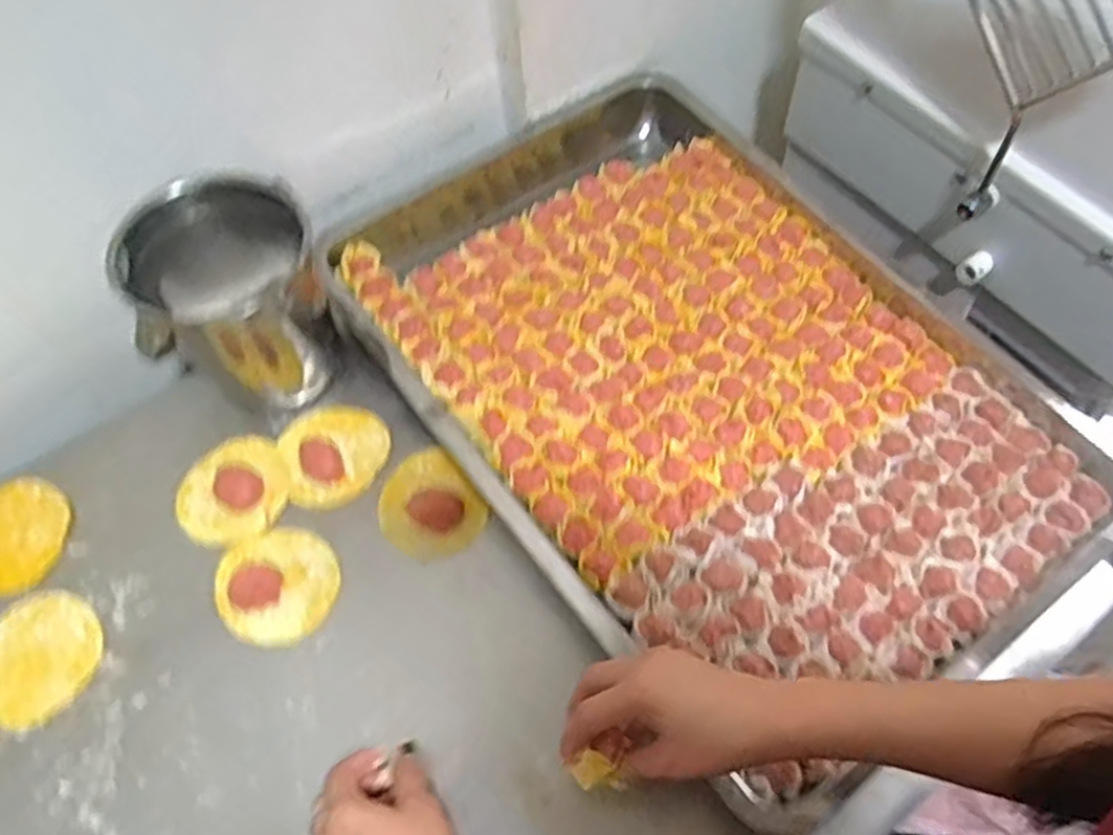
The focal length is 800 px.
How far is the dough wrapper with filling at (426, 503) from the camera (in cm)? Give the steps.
Edges: (398, 464), (464, 549)
True size ~ 8.2 cm
Size in the image = sqrt((464 - 398)**2 + (549 - 464)**2) = 108 px
Distance = focal length * true size / size in the image = 800 * 8.2 / 108 = 60.7 cm
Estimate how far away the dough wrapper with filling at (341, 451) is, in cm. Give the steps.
Edges: (276, 446), (391, 446)
True size ~ 9.0 cm
Size in the image = 391 - 276 = 115 px
Distance = focal length * true size / size in the image = 800 * 9.0 / 115 = 62.6 cm
